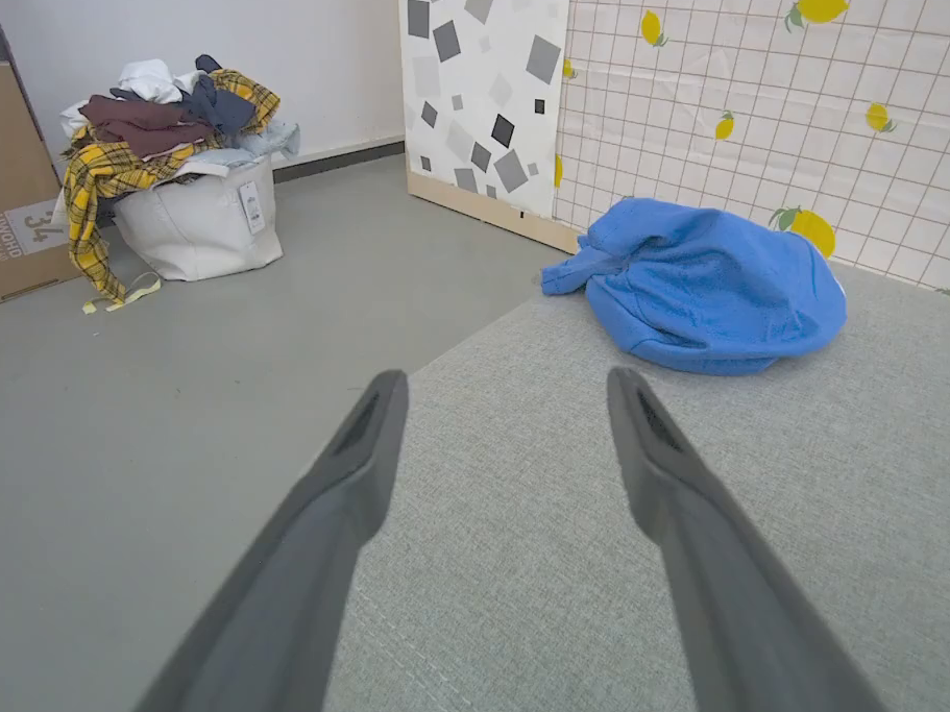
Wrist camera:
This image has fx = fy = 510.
Question: Cutting the print down the middle and keeping only the right piece, would you still have most of the garment seen at 708,290?
Answer: Yes.

Question: If the camera panned left, would the garment seen at 708,290's distance from the centre of the view grow?
Answer: Yes.

